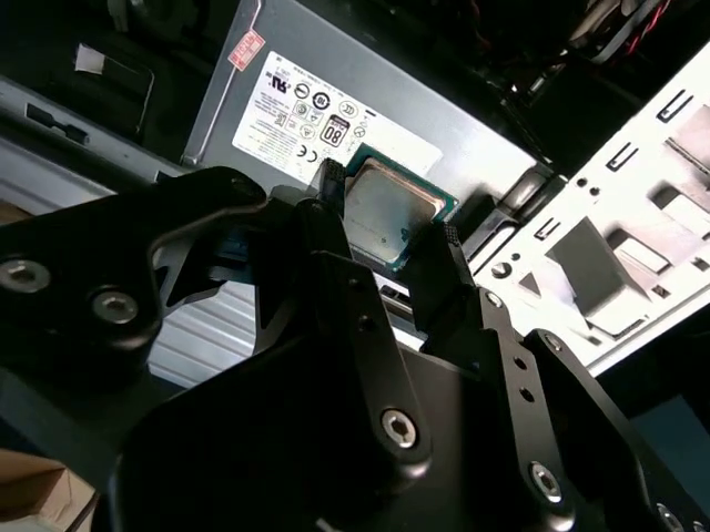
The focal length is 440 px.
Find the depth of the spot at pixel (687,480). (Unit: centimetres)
~154.1 centimeters
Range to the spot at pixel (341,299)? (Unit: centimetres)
~8.4 centimeters
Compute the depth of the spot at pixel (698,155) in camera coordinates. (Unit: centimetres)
~32.9 centimeters
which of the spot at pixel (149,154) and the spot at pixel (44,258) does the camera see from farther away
The spot at pixel (149,154)
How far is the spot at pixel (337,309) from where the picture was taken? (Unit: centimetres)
~8.1 centimeters
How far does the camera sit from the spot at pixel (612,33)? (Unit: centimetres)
~15.4 centimeters
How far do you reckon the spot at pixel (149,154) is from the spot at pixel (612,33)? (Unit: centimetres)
~18.2 centimeters
